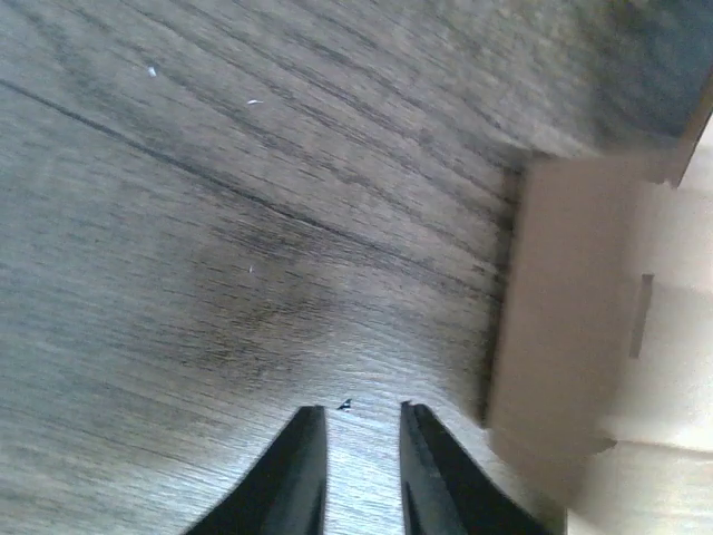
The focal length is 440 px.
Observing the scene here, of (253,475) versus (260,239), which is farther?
(260,239)

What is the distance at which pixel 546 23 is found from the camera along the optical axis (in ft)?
0.461

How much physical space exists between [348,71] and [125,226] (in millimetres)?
73

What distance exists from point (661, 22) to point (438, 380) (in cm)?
14.9

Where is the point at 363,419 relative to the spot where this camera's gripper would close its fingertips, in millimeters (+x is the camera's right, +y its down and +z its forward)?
(0, 10, 37)

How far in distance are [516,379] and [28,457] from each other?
5.22 inches

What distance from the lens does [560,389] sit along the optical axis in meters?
0.113

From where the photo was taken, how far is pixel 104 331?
0.110 metres

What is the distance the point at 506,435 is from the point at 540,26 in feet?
0.430

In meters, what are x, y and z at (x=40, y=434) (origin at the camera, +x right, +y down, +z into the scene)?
(-0.080, 0.041, 0.108)

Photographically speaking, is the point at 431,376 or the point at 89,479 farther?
the point at 431,376

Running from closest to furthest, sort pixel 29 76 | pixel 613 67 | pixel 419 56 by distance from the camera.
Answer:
pixel 29 76 → pixel 419 56 → pixel 613 67

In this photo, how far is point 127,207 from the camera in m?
0.110

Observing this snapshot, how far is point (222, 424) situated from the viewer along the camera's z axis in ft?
0.394

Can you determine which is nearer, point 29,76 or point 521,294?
point 29,76

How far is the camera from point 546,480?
114mm

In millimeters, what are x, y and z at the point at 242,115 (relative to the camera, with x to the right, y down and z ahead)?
(-32, -42, 116)

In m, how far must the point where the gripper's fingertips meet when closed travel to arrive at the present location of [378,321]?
0.041

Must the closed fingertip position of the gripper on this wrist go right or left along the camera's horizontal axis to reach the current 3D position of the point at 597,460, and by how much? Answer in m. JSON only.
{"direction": "right", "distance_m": 0.055}

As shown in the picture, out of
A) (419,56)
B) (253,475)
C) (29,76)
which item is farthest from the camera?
(419,56)

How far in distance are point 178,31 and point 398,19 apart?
61 millimetres

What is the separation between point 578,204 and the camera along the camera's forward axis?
0.121 m

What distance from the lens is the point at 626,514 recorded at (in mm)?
101

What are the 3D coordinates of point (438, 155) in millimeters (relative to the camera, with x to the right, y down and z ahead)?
(24, -35, 133)

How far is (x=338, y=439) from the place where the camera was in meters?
0.130

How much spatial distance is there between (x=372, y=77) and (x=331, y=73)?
0.012 meters

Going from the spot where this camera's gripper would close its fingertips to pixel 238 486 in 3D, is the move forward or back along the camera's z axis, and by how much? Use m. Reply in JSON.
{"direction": "back", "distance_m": 0.036}
